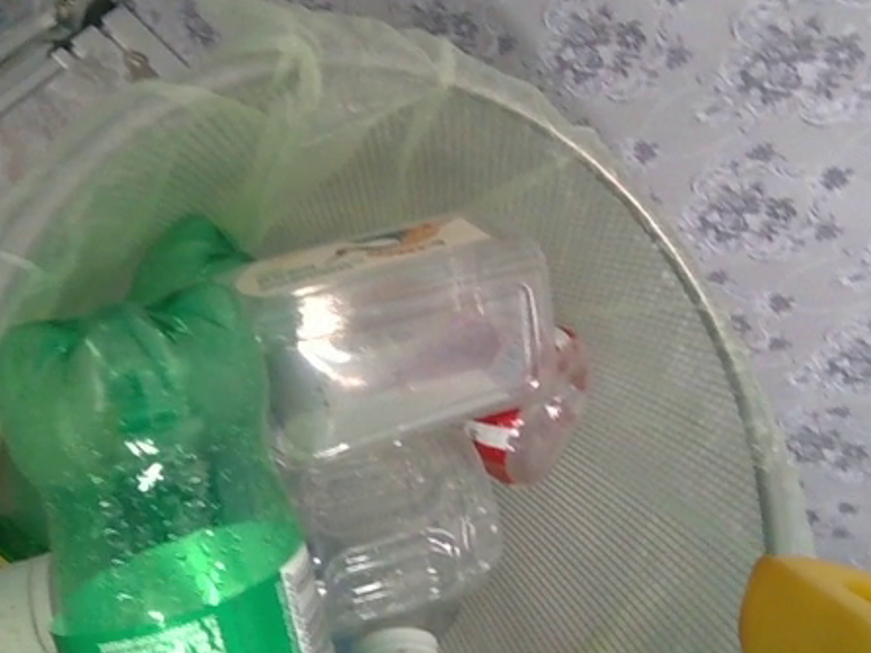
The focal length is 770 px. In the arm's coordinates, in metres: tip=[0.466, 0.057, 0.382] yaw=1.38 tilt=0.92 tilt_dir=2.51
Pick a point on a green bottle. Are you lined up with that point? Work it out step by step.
Green bottle: pixel (189, 628)
Where the gripper would land if it went straight down: (167, 601)
Offset right in the image: about 0.005 m
Offset up in the image: about -0.005 m
Image right, in the arm's axes = (cos(yaw), sin(yaw)) = (cos(1.38), sin(1.38)) = (0.190, 0.982)
Image up, in the arm's axes = (-sin(yaw), cos(yaw)) = (-0.982, 0.190)
Move = offset right * image right + offset up * image up = 0.005 * (0.190, 0.982) + (-0.005) * (-0.982, 0.190) = (0.006, 0.004) m
Target = tip + move = (0.466, 0.057) + (0.006, 0.004) = (0.472, 0.061) m
Length of the move = sqrt(0.006^2 + 0.004^2) = 0.007 m
Lined up (within 0.02 m)? 0.007 < 0.02, so yes
